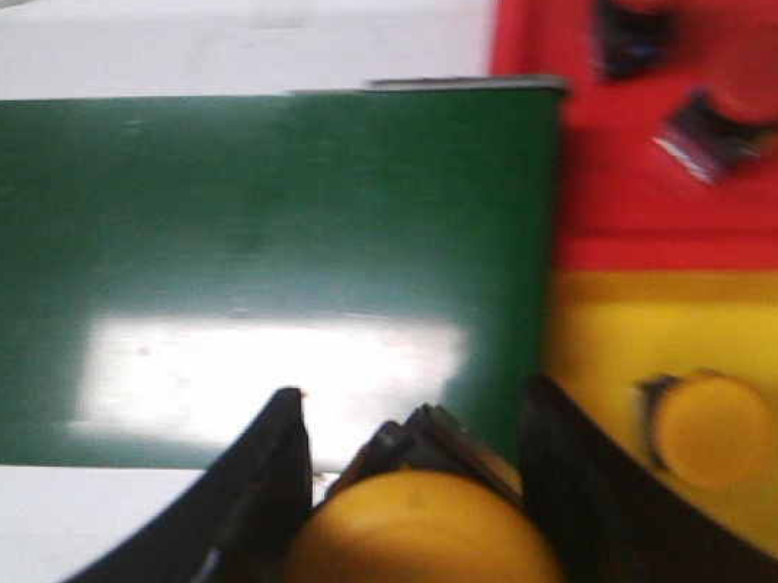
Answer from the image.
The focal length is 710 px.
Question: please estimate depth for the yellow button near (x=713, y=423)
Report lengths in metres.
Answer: around 0.239 meters

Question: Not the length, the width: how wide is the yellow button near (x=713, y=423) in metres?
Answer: around 0.038 meters

